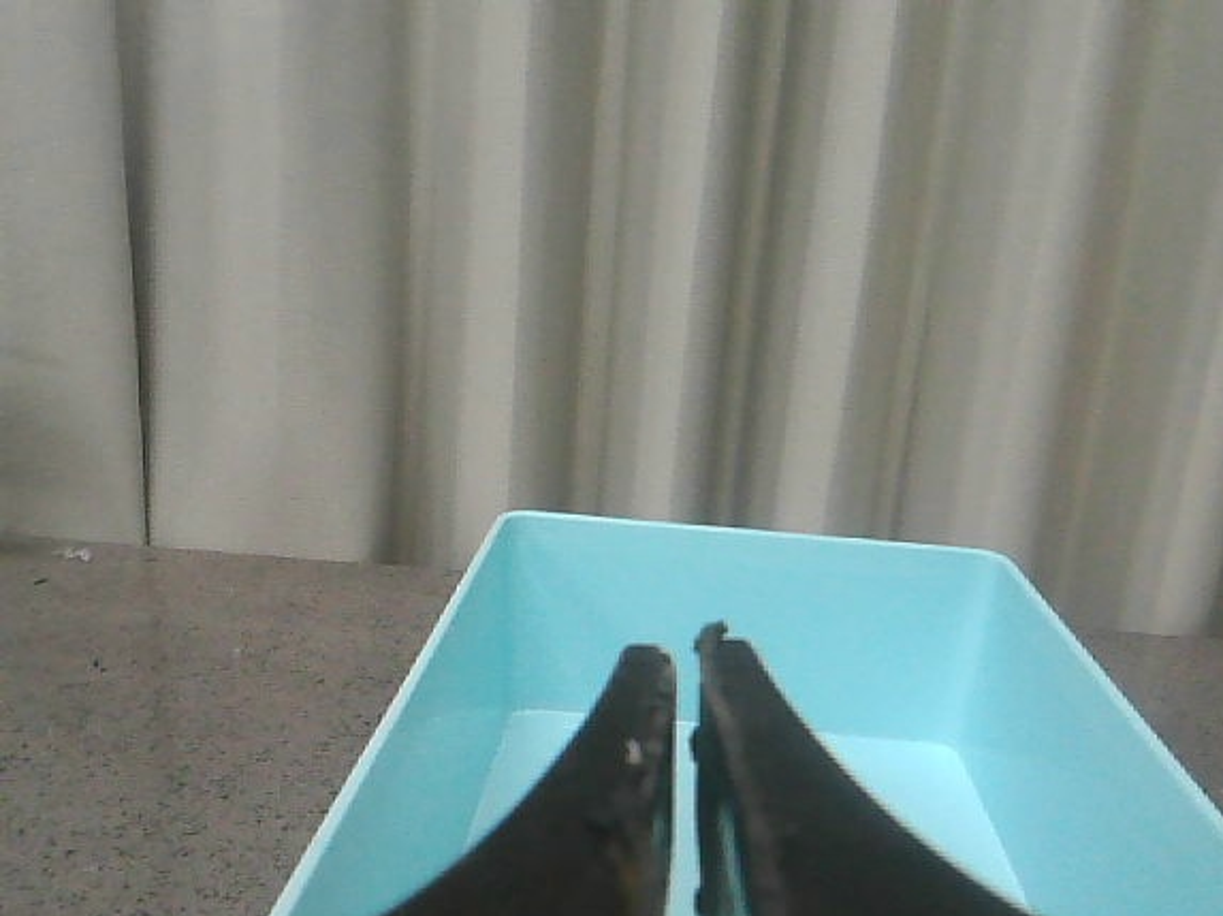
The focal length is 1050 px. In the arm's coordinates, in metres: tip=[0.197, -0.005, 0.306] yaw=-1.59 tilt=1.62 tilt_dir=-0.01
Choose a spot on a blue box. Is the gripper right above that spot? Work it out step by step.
Blue box: at (534, 641)
Where the gripper would land: below the image
Offset right in the image ≈ -0.041 m
Offset up in the image ≈ 0.354 m
Image right, in the arm's axes = (cos(yaw), sin(yaw)) = (cos(-1.59), sin(-1.59)) = (-0.019, -1.000)
Image up, in the arm's axes = (-sin(yaw), cos(yaw)) = (1.000, -0.019)
Move = offset right * image right + offset up * image up = -0.041 * (-0.019, -1.000) + 0.354 * (1.000, -0.019) = (0.355, 0.034) m
Goal = tip + move = (0.197, -0.005) + (0.355, 0.034) = (0.552, 0.029) m
Distance to move = sqrt(0.355^2 + 0.034^2) = 0.357 m
Lined up (within 0.02 m)? 0.357 >= 0.02, so no
